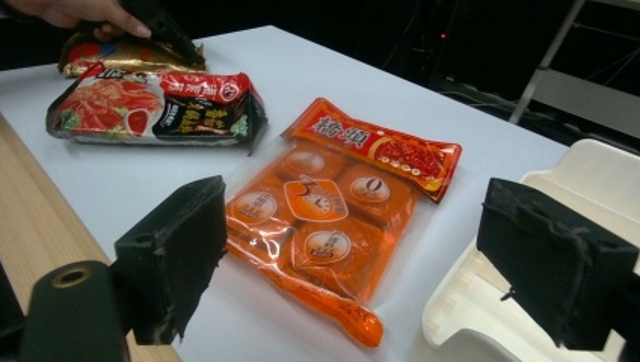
depth order the spot at (606, 279) vs the spot at (503, 106) - farther ... the spot at (503, 106)
distance from camera to the spot at (319, 32) ... 1.61 m
the spot at (23, 18) distance to camera ... 0.39 m
depth of the spot at (538, 116) ... 1.87 m
camera depth of the spot at (177, 270) ... 0.07 m
